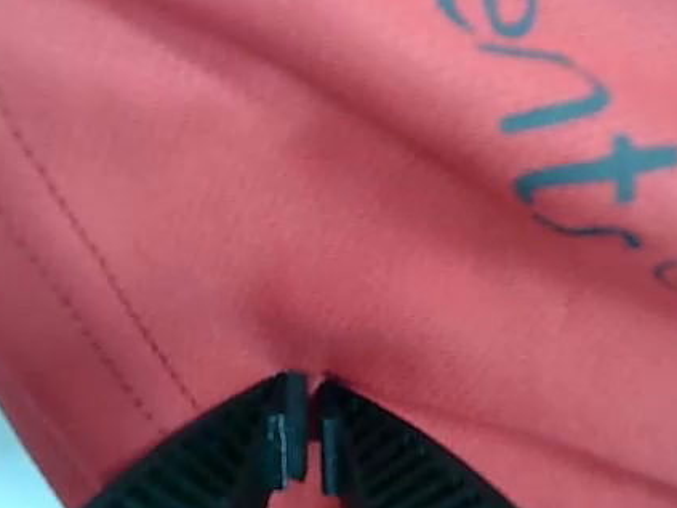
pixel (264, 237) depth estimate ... 11.7 cm.
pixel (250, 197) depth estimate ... 11.6 cm.
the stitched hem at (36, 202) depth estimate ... 11.3 cm.
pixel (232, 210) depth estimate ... 11.6 cm.
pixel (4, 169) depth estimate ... 11.3 cm.
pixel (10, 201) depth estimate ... 11.3 cm.
